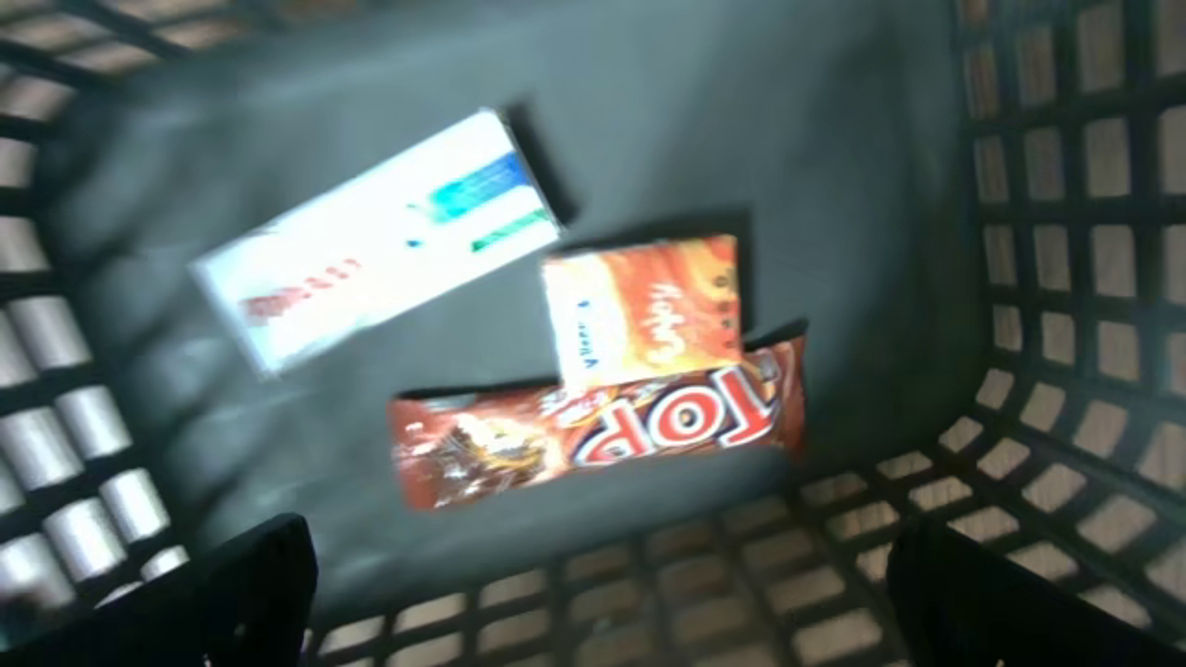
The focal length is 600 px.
[INFO] the basket depth (m): 0.252
[INFO] range to the orange packet at (643, 306) (m): 0.237
[INFO] the orange packet at (643, 306) width, estimated (m): 0.051
[INFO] the orange packet at (643, 306) measured length (m): 0.075
[INFO] viewer distance to the glossy red snack pack at (484, 443) (m): 0.252
